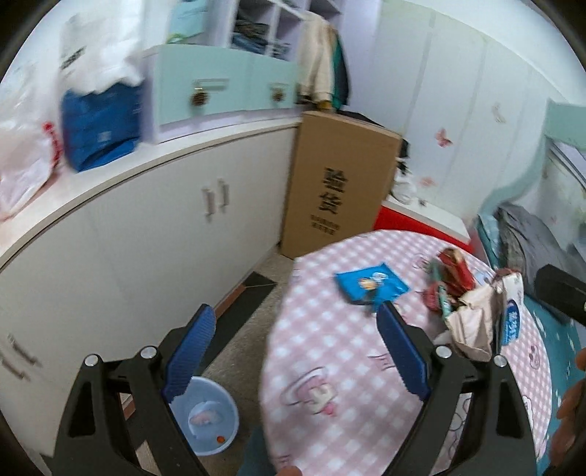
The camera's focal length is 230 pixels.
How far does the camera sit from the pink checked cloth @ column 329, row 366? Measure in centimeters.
20.6
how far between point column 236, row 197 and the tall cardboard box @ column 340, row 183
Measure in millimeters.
469
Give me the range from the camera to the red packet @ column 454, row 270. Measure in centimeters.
26.9
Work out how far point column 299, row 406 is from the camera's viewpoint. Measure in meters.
0.169
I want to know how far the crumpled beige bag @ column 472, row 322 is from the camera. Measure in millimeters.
207
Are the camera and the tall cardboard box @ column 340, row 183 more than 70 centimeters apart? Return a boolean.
True
